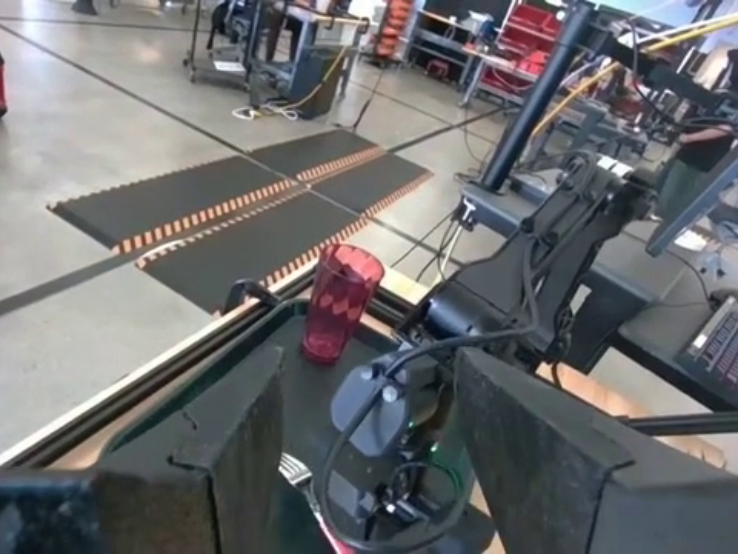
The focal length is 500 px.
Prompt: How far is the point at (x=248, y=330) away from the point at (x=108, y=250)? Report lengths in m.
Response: 1.69 meters.

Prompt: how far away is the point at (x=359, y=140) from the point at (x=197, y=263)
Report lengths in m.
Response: 2.39 meters.

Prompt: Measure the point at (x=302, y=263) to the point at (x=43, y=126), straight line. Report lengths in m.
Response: 1.82 meters.

